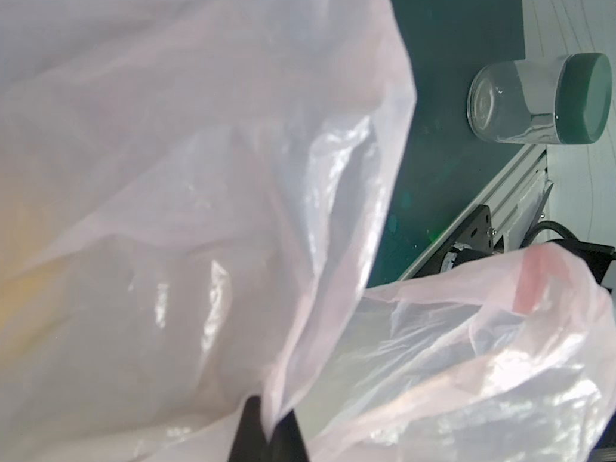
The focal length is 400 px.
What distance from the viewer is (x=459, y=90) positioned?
453 millimetres

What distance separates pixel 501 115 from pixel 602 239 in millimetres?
360

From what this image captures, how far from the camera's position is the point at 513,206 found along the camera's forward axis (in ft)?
1.958

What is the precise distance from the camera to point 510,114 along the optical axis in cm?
43.9

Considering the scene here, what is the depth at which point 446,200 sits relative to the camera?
471 mm

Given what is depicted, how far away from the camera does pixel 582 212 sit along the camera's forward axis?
67.6 cm

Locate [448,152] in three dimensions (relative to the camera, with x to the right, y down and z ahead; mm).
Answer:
(152, -83, 456)

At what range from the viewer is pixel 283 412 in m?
0.091

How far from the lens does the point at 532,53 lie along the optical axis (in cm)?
58.7

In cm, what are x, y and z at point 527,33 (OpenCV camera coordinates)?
(30.1, -25.9, 57.5)

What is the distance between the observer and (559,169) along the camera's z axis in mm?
659

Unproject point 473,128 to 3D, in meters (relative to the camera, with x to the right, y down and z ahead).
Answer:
(0.187, -0.112, 0.477)

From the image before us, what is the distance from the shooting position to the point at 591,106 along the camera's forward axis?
1.307 feet
